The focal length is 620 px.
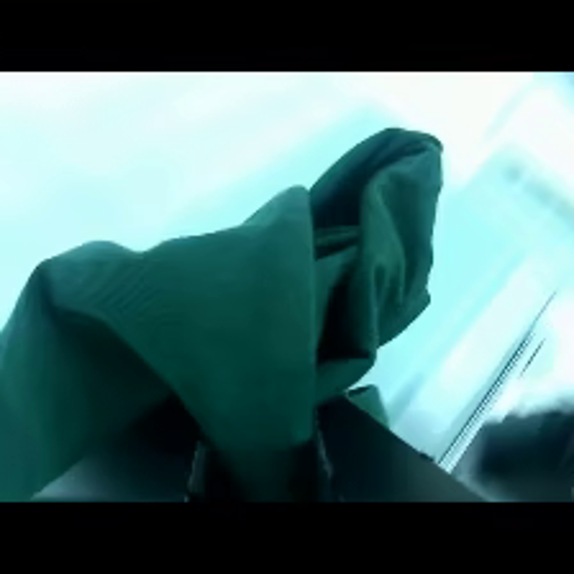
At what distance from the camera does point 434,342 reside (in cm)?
56.4

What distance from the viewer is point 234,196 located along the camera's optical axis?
20.93 inches

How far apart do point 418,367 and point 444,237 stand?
0.460 ft

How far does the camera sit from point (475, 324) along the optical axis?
1.928 feet

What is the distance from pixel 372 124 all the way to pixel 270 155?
12.5 cm

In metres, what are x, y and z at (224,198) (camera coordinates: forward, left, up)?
(0.526, 0.037, 0.084)

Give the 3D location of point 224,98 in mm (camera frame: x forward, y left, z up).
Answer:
(556, 39, 179)

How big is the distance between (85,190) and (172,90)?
0.14 meters

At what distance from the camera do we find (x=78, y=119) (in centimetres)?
49.3

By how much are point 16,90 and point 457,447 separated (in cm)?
46.5

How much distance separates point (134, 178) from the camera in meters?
0.50

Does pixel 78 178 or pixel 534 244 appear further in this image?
pixel 534 244

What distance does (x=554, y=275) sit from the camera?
2.128ft

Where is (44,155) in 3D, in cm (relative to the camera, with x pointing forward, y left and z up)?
(46.9, 17.0, 10.8)

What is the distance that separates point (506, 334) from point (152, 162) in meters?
0.37

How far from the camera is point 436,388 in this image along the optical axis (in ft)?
1.79

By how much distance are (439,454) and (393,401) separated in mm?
62

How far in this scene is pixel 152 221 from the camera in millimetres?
487

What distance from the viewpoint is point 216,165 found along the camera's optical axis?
53.7 cm
